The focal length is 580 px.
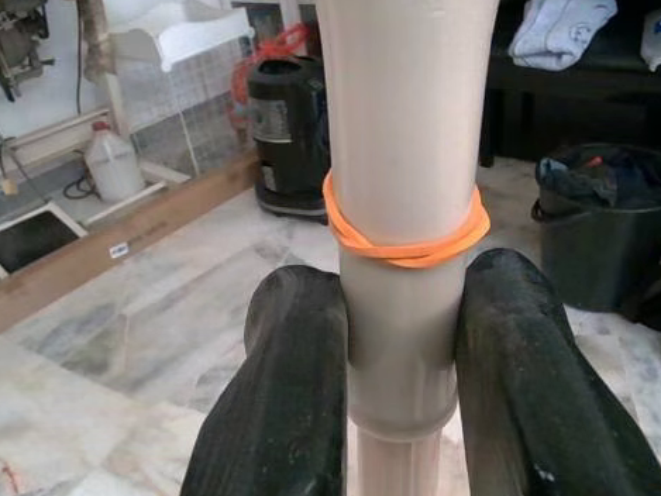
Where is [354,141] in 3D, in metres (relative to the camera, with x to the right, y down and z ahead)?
(0.003, -0.014, 0.075)

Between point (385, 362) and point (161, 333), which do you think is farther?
point (161, 333)

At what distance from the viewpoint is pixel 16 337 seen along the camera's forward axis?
1.35 meters

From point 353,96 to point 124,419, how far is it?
1.15 meters

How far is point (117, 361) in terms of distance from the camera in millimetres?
1230

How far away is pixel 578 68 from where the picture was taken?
43.53 inches

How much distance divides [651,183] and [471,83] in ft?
3.76

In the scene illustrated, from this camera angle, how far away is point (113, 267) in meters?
1.53

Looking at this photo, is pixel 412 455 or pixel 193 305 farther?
pixel 193 305

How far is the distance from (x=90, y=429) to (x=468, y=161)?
1.17m

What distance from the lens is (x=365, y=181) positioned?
7.7cm

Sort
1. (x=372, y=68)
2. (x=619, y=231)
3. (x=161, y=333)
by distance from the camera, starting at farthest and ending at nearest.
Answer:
(x=161, y=333) > (x=619, y=231) > (x=372, y=68)

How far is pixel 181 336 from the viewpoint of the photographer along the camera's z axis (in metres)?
1.27

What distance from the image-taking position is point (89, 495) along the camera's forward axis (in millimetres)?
975

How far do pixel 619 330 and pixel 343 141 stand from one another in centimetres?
116.8

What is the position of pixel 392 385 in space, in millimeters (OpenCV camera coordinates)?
(10, 23, 96)

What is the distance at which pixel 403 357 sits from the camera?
9.2 cm
